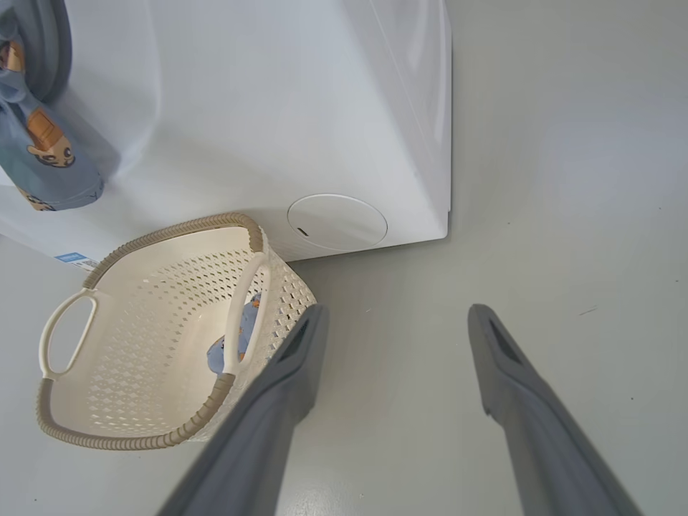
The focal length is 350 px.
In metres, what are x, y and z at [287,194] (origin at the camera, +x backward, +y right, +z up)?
(-0.344, -0.054, 0.061)

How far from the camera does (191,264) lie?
1.555 feet

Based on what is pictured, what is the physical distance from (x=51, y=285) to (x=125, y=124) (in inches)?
27.62

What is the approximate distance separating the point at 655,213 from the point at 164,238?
523 mm

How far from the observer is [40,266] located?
2.899ft

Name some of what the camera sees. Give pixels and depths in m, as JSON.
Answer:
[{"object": "washing machine", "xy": [251, 107], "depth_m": 0.255}]

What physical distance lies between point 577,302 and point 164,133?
0.38 meters

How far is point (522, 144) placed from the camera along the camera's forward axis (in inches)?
15.81

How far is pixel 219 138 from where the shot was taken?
0.29m

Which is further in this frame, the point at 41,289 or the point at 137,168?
the point at 41,289

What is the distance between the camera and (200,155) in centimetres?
31.0

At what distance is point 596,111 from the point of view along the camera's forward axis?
0.37m

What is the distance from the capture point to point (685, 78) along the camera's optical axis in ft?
1.09

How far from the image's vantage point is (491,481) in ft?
0.89

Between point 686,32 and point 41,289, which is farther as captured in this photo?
point 41,289

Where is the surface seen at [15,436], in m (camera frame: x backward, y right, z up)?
(-0.647, -0.576, -0.314)

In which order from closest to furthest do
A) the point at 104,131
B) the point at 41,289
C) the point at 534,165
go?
the point at 104,131 < the point at 534,165 < the point at 41,289

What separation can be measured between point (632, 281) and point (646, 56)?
298mm
